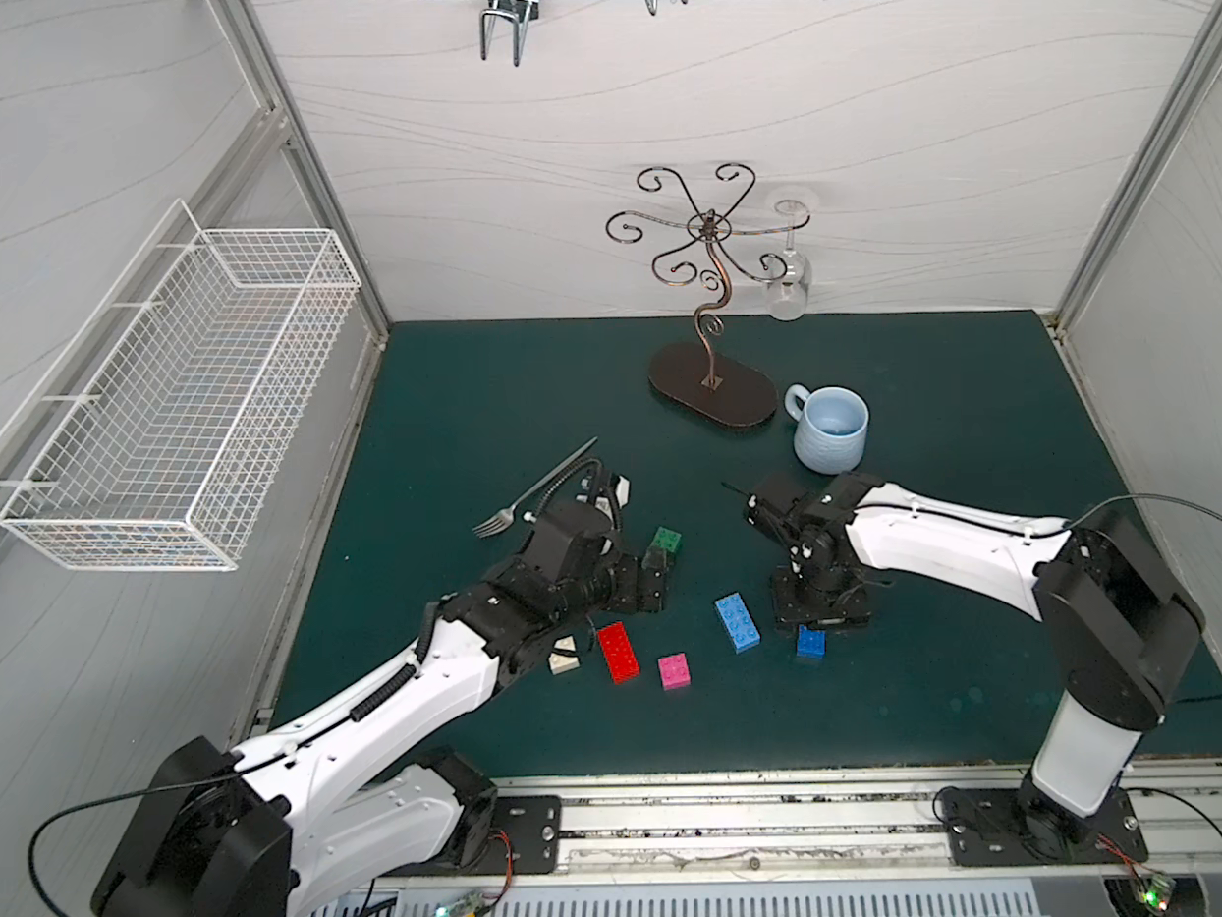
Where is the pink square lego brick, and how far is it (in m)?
(674, 669), 0.850 m
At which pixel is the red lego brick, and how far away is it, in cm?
(624, 665), 85.1 cm
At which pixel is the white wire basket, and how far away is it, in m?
(147, 440), 0.688 m
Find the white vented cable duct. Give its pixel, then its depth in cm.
(399, 912), 71.4 cm
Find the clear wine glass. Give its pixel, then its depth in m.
(788, 284), 1.005 m
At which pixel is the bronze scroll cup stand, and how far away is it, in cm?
(700, 384), 113.0 cm
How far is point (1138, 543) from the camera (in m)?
0.51
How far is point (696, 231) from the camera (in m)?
0.90
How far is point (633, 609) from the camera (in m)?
0.74
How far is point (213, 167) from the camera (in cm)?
83.8
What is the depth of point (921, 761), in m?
0.81
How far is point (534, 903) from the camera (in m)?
0.72
